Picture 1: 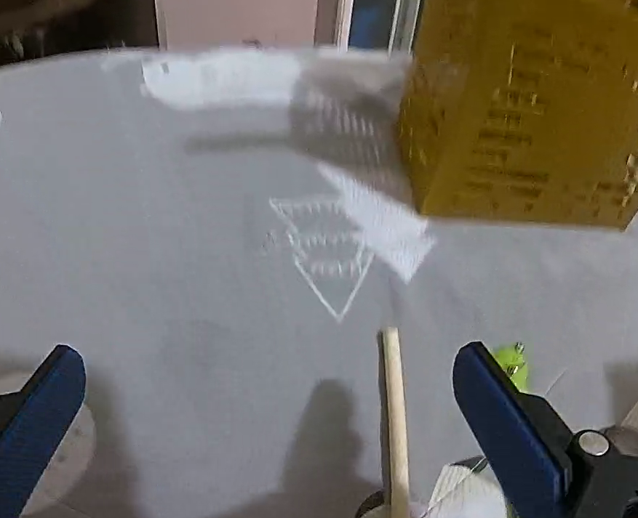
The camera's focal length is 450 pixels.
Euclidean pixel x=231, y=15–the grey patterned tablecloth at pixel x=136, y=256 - 103.2cm
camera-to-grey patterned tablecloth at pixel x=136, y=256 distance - 18.3cm
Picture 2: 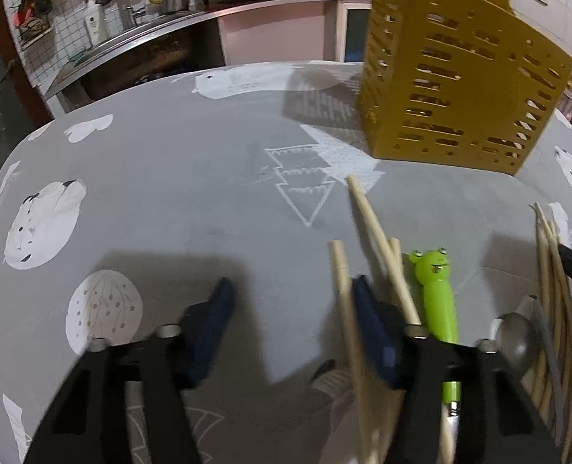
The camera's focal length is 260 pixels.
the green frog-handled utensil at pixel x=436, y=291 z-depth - 10.8cm
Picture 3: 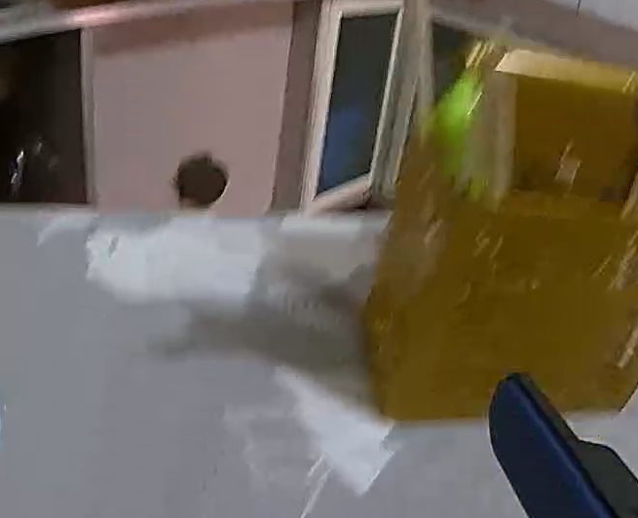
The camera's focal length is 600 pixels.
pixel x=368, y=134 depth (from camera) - 166.0cm
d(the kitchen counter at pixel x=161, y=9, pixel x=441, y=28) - 79.4cm
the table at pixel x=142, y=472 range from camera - 24.1cm
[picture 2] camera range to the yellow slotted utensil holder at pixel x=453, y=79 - 10.7cm
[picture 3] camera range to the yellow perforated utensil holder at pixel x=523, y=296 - 25.0cm
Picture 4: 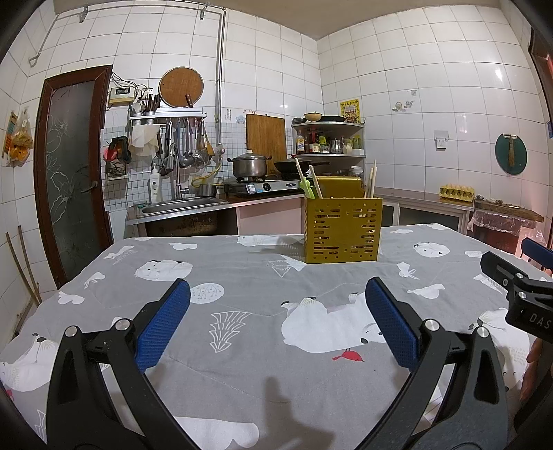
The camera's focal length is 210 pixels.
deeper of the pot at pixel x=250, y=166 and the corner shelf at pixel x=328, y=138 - The corner shelf
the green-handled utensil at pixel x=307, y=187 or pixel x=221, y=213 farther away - Pixel x=221, y=213
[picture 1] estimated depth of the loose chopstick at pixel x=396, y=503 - 13.6cm
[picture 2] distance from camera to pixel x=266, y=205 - 14.8cm
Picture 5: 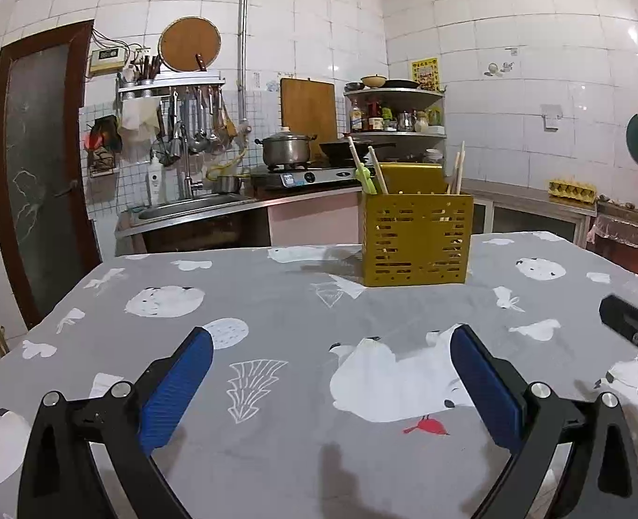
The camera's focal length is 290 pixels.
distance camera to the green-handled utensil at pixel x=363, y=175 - 35.0cm
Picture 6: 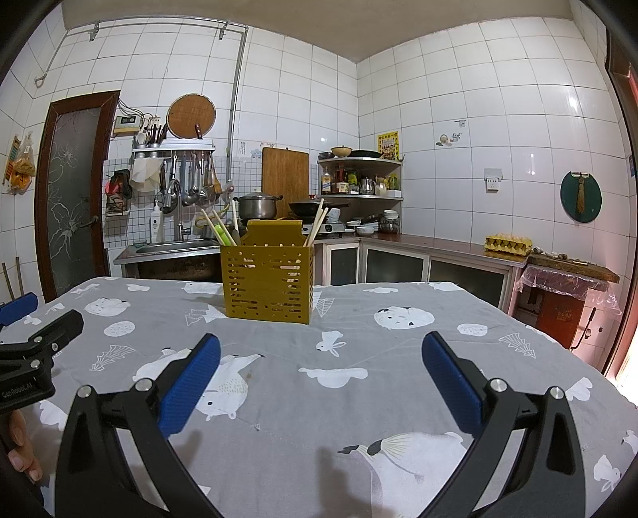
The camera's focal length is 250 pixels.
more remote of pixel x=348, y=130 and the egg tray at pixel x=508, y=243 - Pixel x=348, y=130
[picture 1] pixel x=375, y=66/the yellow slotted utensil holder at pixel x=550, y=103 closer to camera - The yellow slotted utensil holder at pixel x=550, y=103
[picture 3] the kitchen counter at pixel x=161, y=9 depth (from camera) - 94.6cm
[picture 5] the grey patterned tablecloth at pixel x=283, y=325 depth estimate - 31.7cm
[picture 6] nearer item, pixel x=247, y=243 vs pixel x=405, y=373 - Pixel x=405, y=373
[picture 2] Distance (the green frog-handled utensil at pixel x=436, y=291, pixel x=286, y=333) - 7.5cm
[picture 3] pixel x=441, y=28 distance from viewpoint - 145.2cm
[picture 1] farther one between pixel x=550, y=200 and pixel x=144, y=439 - Pixel x=550, y=200
